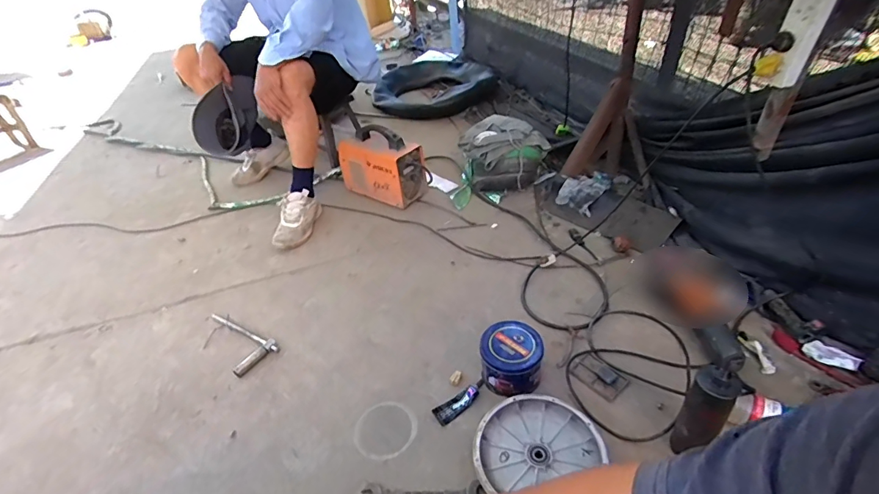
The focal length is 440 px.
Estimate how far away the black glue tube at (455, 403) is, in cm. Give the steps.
Opposite edges: (433, 415), (483, 383)
Actual span ≈ 11.8 cm
Span in pixels = √((483 − 433)² + (415 − 383)²) = 59 px
Depth = focal length × actual span ÷ span in pixels = 440 × 11.8 ÷ 59 = 88.0 cm
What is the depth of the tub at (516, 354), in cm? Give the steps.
Opposite edges: (509, 320), (509, 396)
Actual span ≈ 15.6 cm
Span in pixels = 396 − 320 = 76 px
Depth = focal length × actual span ÷ span in pixels = 440 × 15.6 ÷ 76 = 90.3 cm
